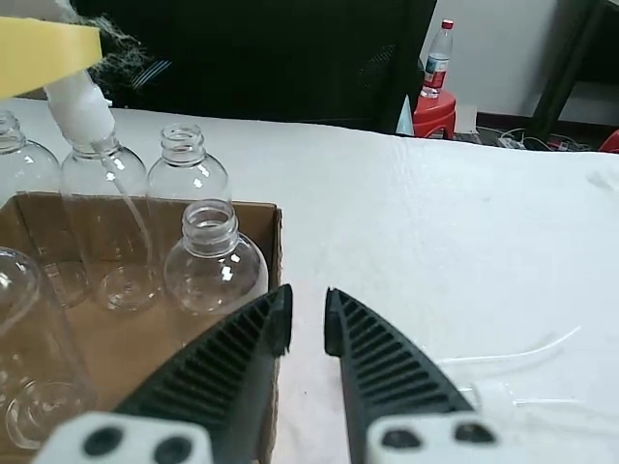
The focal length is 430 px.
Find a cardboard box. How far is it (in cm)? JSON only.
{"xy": [136, 342], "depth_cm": 23.8}
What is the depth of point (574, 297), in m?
0.300
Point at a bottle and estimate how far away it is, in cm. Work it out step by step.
Location: (216, 271)
Edge pixels: (164, 288), (245, 237)
Size in the image = sqrt((245 - 164)**2 + (288 - 237)**2) = 96 px
Real size ~ 3.7 cm
Depth = focal length * real size / size in the image = 430 * 3.7 / 96 = 16.6 cm
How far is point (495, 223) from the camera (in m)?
0.354
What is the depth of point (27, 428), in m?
0.196
